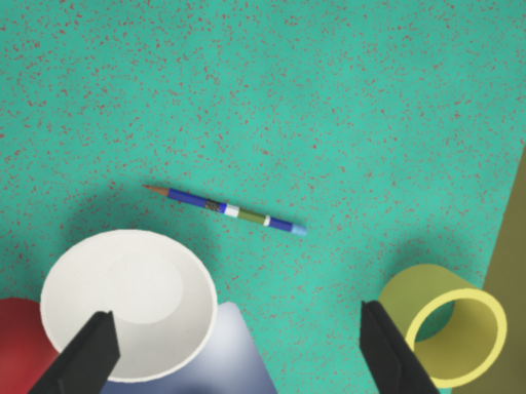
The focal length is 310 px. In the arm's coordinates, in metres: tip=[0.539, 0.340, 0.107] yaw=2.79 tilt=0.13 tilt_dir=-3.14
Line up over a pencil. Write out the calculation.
Pencil: pixel (229, 209)
Where the gripper would land: (228, 220)
Error right in the image ≈ 0.001 m
Error up in the image ≈ 0.011 m
Image right, in the arm's axes = (cos(yaw), sin(yaw)) = (cos(2.79), sin(2.79)) = (-0.939, 0.344)
Image up, in the arm's axes = (-sin(yaw), cos(yaw)) = (-0.344, -0.939)
Move = error right × image right + error up × image up = 0.001 × (-0.939, 0.344) + 0.011 × (-0.344, -0.939) = (-0.005, -0.010) m
Goal = tip + move = (0.539, 0.340) + (-0.005, -0.010) = (0.534, 0.330) m
Length of the move = √((-0.005)² + (-0.010)²) = 0.011 m
Lined up already (within 0.02 m)? 0.011 < 0.02, so yes
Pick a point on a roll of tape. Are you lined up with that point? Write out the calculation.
Roll of tape: pixel (462, 331)
Where the gripper would land: (228, 220)
Error right in the image ≈ 0.211 m
Error up in the image ≈ -0.121 m
Image right, in the arm's axes = (cos(yaw), sin(yaw)) = (cos(2.79), sin(2.79)) = (-0.939, 0.344)
Image up, in the arm's axes = (-sin(yaw), cos(yaw)) = (-0.344, -0.939)
Move = error right × image right + error up × image up = 0.211 × (-0.939, 0.344) + (-0.121) × (-0.344, -0.939) = (-0.157, 0.186) m
Goal = tip + move = (0.539, 0.340) + (-0.157, 0.186) = (0.382, 0.526) m
Length of the move = √((-0.157)² + 0.186²) = 0.243 m
Lined up (within 0.02 m)? 0.243 ≥ 0.02, so no
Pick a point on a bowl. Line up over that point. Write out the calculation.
Bowl: pixel (139, 297)
Where the gripper would land: (228, 220)
Error right in the image ≈ -0.078 m
Error up in the image ≈ -0.058 m
Image right, in the arm's axes = (cos(yaw), sin(yaw)) = (cos(2.79), sin(2.79)) = (-0.939, 0.344)
Image up, in the arm's axes = (-sin(yaw), cos(yaw)) = (-0.344, -0.939)
Move = error right × image right + error up × image up = -0.078 × (-0.939, 0.344) + (-0.058) × (-0.344, -0.939) = (0.093, 0.028) m
Goal = tip + move = (0.539, 0.340) + (0.093, 0.028) = (0.632, 0.368) m
Length of the move = √(0.093² + 0.028²) = 0.097 m
Lined up already (within 0.02 m)? 0.097 ≥ 0.02, so no
